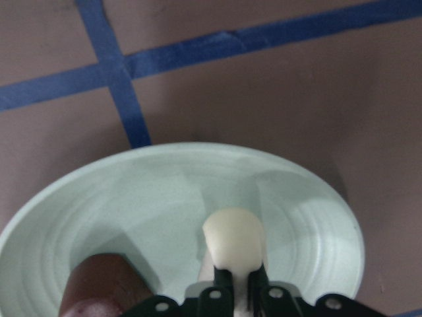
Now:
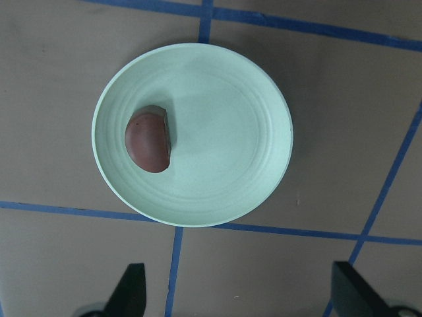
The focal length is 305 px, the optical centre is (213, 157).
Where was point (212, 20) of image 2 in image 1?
[134, 82]
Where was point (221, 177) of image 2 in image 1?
hidden
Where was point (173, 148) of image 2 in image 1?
[158, 293]
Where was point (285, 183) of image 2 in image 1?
hidden
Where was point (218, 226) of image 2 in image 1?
out of view
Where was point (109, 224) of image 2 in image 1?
out of view
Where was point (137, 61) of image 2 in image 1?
[13, 225]
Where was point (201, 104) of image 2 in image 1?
[176, 223]
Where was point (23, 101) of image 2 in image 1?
out of view
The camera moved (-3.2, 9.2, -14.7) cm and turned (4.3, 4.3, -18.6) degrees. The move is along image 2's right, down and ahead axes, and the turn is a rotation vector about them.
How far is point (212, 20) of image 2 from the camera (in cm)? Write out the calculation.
Match in image 1: (134, 82)
Lens distortion: small
Corrected for the turn = (134, 82) rotated by (-4.3, -4.3, 18.6) degrees = (136, 79)
Shift in x = 136 - 212 = -76 px
Pixels from centre = 136 - 213 = -77 px
Depth = (focal length · move right - pixels from centre · move ahead) / shift = (305 · (-3.2) - (-77) · (-14.7)) / (-76) = (-976 - 1131.9) / (-76) = -2107.9 / (-76) = 27.7 cm
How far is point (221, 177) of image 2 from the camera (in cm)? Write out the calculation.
Match in image 1: hidden, so can't triangulate
Depth ≈ 34.8 cm
